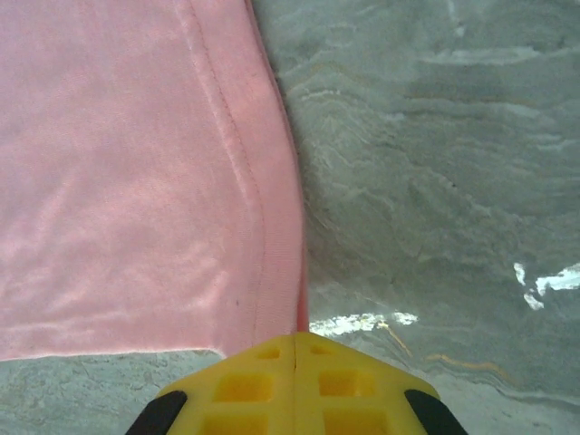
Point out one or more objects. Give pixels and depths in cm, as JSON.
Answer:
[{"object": "pink shirt", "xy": [127, 163], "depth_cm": 13.2}]

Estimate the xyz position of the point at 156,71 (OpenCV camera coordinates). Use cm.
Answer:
(-4.5, -4.9, 11.8)

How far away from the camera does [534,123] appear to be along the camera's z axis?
86mm

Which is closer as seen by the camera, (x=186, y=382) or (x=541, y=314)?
(x=186, y=382)

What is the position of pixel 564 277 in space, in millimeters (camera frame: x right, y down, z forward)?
(71, 16, 91)

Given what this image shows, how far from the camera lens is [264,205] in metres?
0.12

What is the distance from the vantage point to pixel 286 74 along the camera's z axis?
10.5 centimetres

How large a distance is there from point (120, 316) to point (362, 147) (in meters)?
0.13

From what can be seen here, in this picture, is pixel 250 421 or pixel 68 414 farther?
pixel 68 414

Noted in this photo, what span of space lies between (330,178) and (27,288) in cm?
16.5

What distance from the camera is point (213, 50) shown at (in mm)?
109

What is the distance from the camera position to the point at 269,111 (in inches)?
4.23

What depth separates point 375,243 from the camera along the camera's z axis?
10.7cm

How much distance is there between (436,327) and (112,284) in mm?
129

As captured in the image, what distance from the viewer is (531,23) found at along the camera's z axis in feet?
0.27

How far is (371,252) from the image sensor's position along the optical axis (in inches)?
4.26

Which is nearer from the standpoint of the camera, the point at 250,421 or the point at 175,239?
the point at 250,421

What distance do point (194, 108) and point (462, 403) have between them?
0.13 meters
